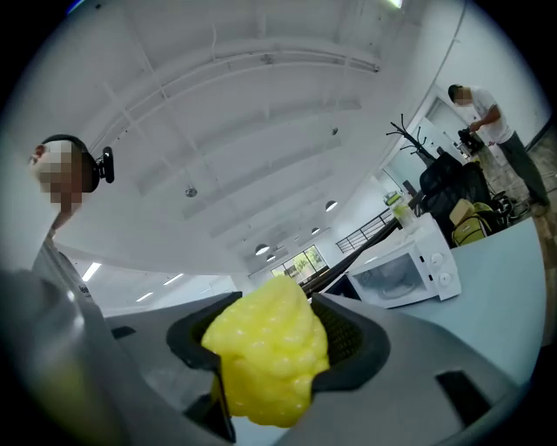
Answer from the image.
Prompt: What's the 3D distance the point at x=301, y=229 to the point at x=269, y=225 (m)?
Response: 2.50 metres

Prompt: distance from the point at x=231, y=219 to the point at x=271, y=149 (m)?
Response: 2.46 metres

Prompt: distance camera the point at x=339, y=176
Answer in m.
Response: 4.94 metres

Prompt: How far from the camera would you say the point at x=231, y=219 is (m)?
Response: 4.11 metres

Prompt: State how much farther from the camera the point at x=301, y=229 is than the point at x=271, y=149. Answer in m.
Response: 4.50 metres

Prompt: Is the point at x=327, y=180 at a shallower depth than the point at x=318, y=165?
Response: no

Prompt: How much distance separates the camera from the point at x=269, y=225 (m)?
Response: 5.46 metres

